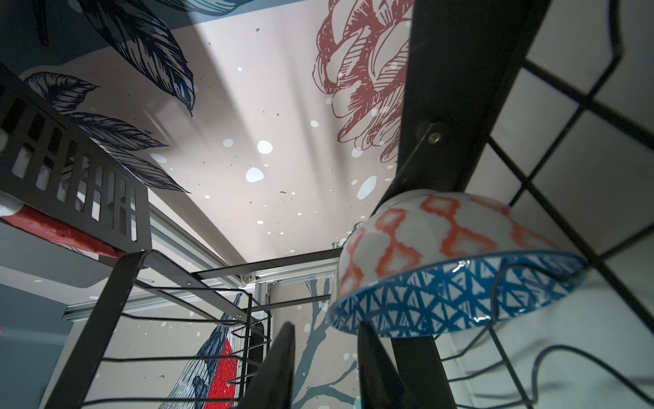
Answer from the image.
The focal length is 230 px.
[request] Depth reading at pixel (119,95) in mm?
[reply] 265 mm
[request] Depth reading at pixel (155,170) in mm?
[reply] 354 mm
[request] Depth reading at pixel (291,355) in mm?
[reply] 81 mm
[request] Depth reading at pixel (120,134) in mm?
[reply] 301 mm
